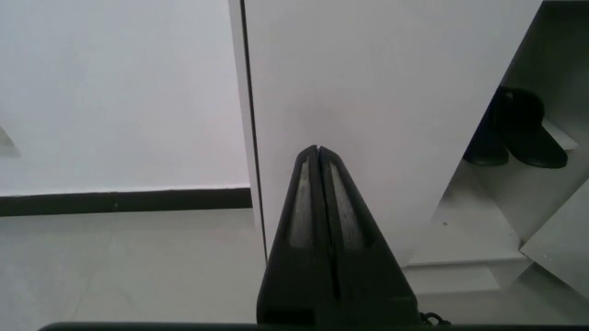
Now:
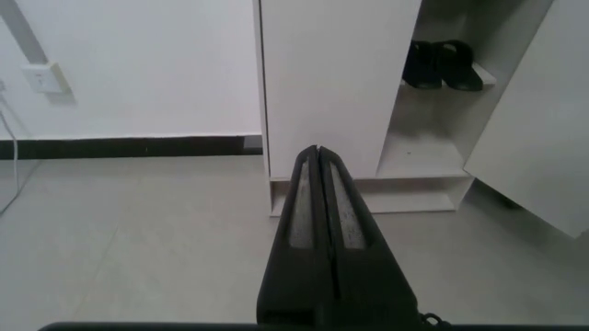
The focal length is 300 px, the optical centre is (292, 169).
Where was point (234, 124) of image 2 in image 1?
[221, 176]
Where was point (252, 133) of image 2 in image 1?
[242, 186]
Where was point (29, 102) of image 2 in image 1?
out of view
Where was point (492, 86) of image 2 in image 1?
[572, 152]
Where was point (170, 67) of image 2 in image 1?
[137, 113]
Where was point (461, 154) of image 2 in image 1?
[514, 228]
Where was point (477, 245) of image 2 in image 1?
out of view
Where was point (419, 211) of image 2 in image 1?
[456, 294]
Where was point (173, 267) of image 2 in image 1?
out of view
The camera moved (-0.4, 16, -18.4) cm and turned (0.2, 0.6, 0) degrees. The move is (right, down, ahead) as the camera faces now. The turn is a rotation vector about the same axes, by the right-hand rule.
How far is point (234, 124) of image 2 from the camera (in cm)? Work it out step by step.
Same point in image 1: (221, 176)
Lens distortion: small
With the camera's turn undone = (221, 176) rotated by (-0.2, -0.6, 0) degrees = (218, 177)
Disparity in y = 177 - 124 = 53 px
Pixels from centre = 177 - 169 = 8 px
Depth = (focal length * move down - pixels from centre * move ahead) / disparity = (300 * 16 - 8 * (-18.4)) / 53 = (4800 - (-147.2)) / 53 = 4947.2 / 53 = 93.3 cm
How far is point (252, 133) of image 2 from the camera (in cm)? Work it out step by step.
Same point in image 1: (242, 186)
Lens distortion: small
With the camera's turn undone = (242, 186) rotated by (-0.2, -0.6, 0) degrees = (239, 187)
Disparity in y = 187 - 133 = 54 px
Pixels from centre = 187 - 169 = 18 px
Depth = (focal length * move down - pixels from centre * move ahead) / disparity = (300 * 16 - 18 * (-18.4)) / 54 = (4800 - (-331.2)) / 54 = 5131.2 / 54 = 95.0 cm
